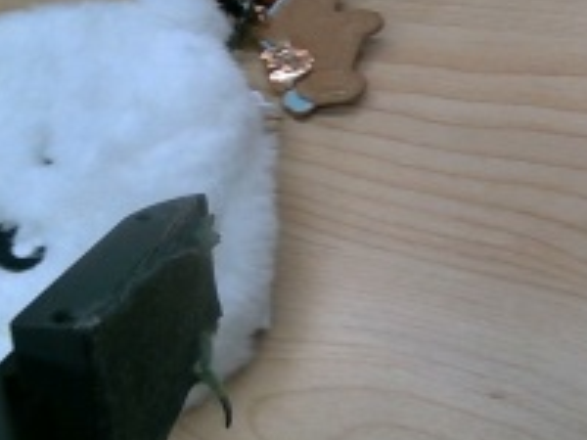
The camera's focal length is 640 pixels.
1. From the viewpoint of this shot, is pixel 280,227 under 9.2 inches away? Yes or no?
yes
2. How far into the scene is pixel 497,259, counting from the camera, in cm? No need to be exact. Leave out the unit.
15
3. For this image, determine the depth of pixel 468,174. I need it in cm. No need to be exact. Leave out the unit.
16
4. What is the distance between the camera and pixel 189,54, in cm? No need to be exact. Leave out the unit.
17
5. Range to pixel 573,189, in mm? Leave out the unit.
152
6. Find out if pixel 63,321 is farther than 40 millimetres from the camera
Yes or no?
yes
